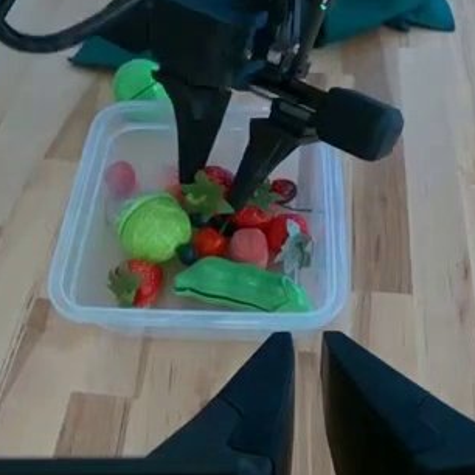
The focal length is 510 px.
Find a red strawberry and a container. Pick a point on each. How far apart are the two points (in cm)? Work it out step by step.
Red strawberry: pixel (137, 275), depth ~ 35.0 cm
Container: pixel (134, 128), depth ~ 40.2 cm
Offset across the image ~ 11.8 cm
Depth offset = 40.2 - 35.0 = 5.2 cm
Straight-line distance = sqrt(offset across the image**2 + depth offset**2) = sqrt(11.8**2 + 5.2**2) = 12.9 cm
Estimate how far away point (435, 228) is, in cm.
38.3
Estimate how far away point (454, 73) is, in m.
0.475
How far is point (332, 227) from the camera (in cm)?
35.5
